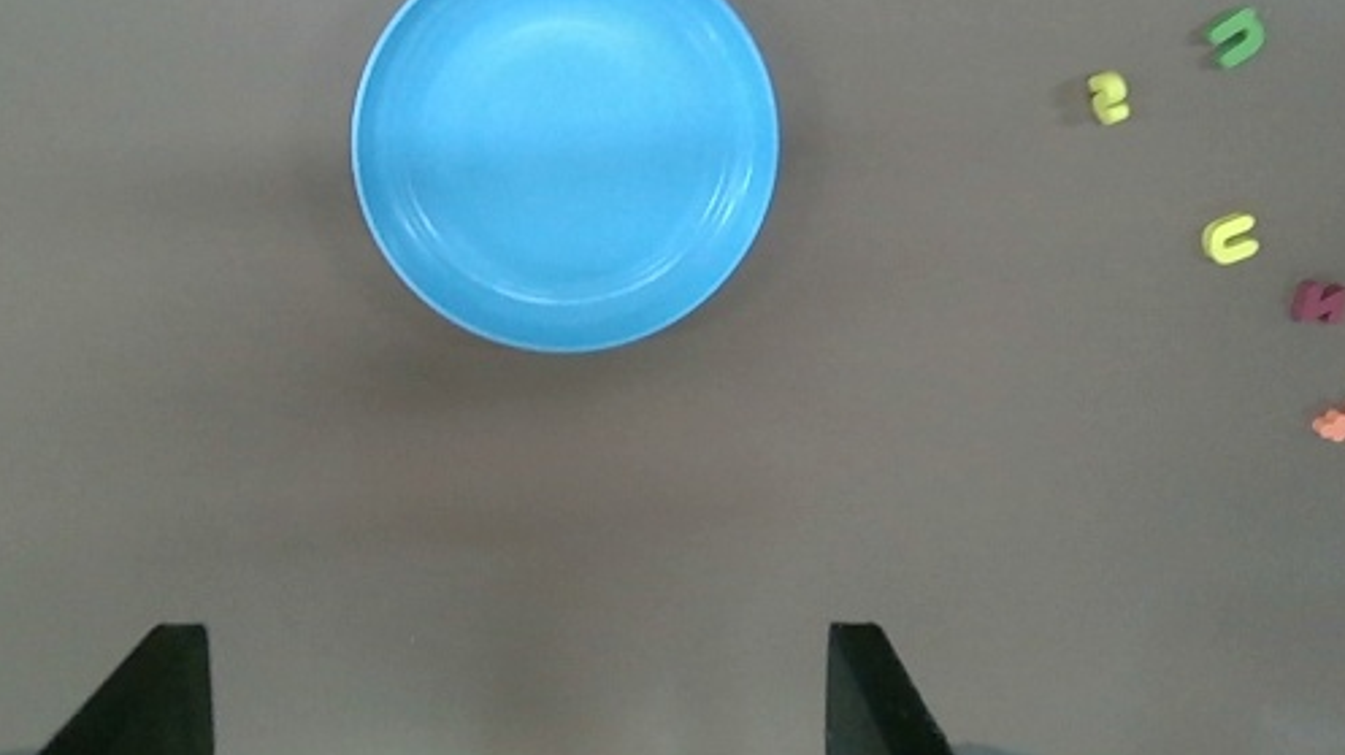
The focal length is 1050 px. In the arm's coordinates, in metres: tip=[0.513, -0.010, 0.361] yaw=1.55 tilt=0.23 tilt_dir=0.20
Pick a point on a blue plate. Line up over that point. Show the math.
Blue plate: at (564, 131)
Where the gripper would land: (524, 151)
Offset right in the picture ≈ 0.020 m
Offset up in the picture ≈ 0.008 m
Picture right, in the arm's axes = (cos(yaw), sin(yaw)) = (cos(1.55), sin(1.55)) = (0.021, 1.000)
Picture up, in the arm's axes = (-sin(yaw), cos(yaw)) = (-1.000, 0.021)
Move = offset right × picture right + offset up × picture up = 0.020 × (0.021, 1.000) + 0.008 × (-1.000, 0.021) = (-0.008, 0.020) m
New position = tip + move = (0.513, -0.010) + (-0.008, 0.020) = (0.505, 0.010) m
Distance to move = √((-0.008)² + 0.020²) = 0.022 m
Lined up already (within 0.02 m)? 0.022 ≥ 0.02, so no
